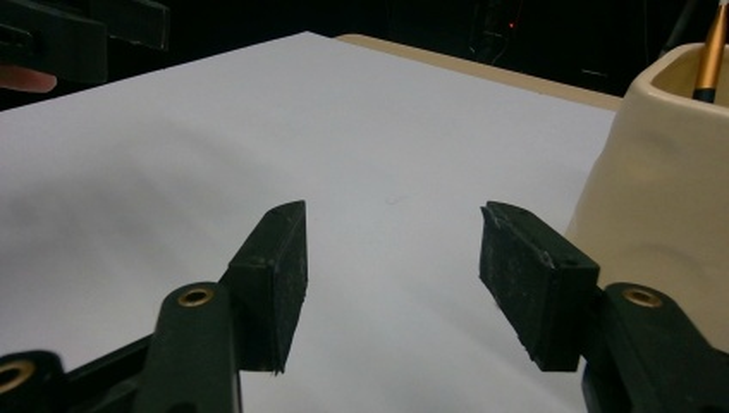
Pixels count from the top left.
Prompt: Judging from the image, how far is the cup seen at (662, 188) from the point at (523, 367)? Measure in centimeters.
Response: ~9.3 centimetres

Prompt: Is the camera closer to the point at (253, 329) than to the cup seen at (662, 188)? Answer yes or no.
Response: yes

Prompt: Which one is closer to the lens, the point at (368, 363) or the point at (64, 240), in this image?
Response: the point at (368, 363)

